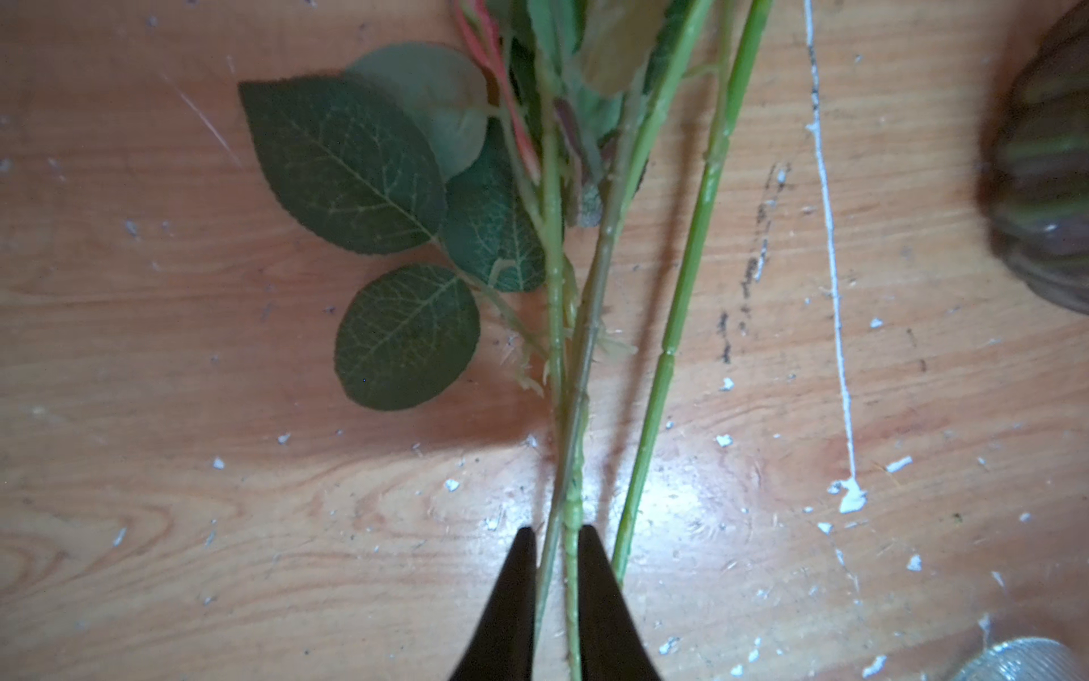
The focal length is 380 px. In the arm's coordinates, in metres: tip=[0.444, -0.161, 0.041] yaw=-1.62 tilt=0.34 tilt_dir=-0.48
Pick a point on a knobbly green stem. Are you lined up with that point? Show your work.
Knobbly green stem: at (731, 83)
Where the gripper would land: (537, 485)
Offset right in the picture ~ 0.055 m
Offset up in the picture ~ 0.112 m
Picture right, in the arm's axes = (cos(yaw), sin(yaw)) = (cos(-1.62), sin(-1.62)) = (-0.049, -0.999)
Picture up, in the arm's axes = (-sin(yaw), cos(yaw)) = (0.999, -0.049)
Move = offset right * picture right + offset up * picture up = 0.055 * (-0.049, -0.999) + 0.112 * (0.999, -0.049) = (0.109, -0.060) m
Target = tip + move = (0.444, -0.161) + (0.109, -0.060) = (0.553, -0.221) m
Distance to move = sqrt(0.109**2 + (-0.060)**2) = 0.124 m
Lined up (within 0.02 m)? 0.124 >= 0.02, so no
